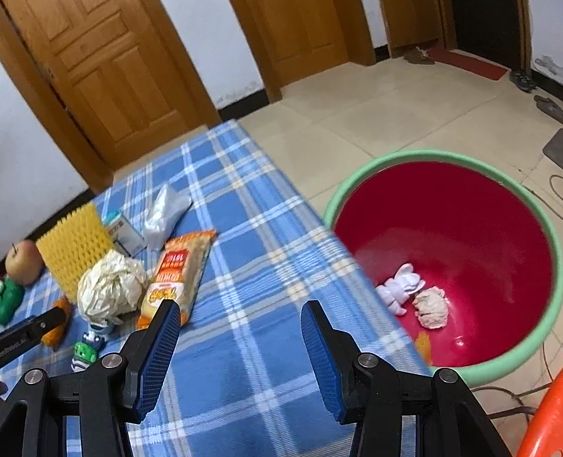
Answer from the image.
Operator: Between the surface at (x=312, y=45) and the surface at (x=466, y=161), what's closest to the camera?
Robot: The surface at (x=466, y=161).
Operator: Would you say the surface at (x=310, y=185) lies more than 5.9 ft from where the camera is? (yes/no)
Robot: No.
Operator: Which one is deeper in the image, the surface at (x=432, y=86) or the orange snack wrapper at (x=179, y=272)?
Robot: The surface at (x=432, y=86).
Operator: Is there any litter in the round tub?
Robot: Yes, there are a few crumpled pieces in the tub.
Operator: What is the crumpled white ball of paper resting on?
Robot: It is resting on the checked cloth covering the table.
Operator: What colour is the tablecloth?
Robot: Blue and white
